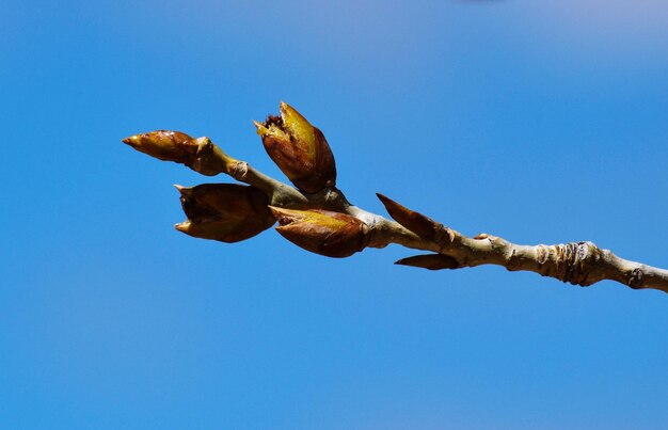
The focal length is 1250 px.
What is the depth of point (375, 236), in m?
0.231
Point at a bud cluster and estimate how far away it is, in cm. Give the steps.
Pixel: (253, 201)
Endpoints: (123, 141), (368, 228)
Size in pixels = sqrt((368 - 123)^2 + (228 - 141)^2) = 260 px
Real size: about 4.9 cm
Distance from the camera = focal length * real size / size in pixels = 1250 * 4.9 / 260 = 23.6 cm
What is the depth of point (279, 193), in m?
0.233
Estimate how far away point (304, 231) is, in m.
0.223
